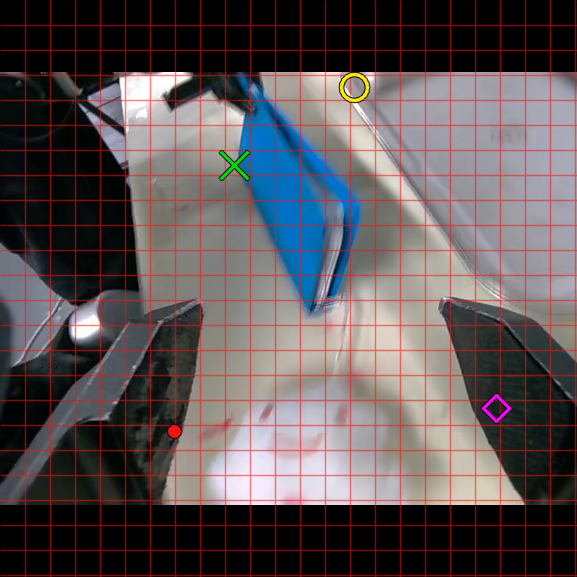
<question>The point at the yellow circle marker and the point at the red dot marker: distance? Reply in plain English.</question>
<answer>Taking depth into account, the point at the yellow circle marker and the point at the red dot marker are 34.7 cm apart.</answer>
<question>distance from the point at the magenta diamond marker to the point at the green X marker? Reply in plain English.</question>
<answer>The point at the magenta diamond marker and the point at the green X marker sit about 30.9 cm from each other.</answer>
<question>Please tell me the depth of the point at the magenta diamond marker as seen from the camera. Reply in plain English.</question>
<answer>By my estimate, the point at the magenta diamond marker is 7.6 cm from the camera.</answer>
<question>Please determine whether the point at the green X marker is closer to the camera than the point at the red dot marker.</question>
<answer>nope</answer>
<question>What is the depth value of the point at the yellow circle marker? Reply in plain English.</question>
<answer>Relative to the camera, the point at the yellow circle marker sits at a depth of 33.1 cm.</answer>
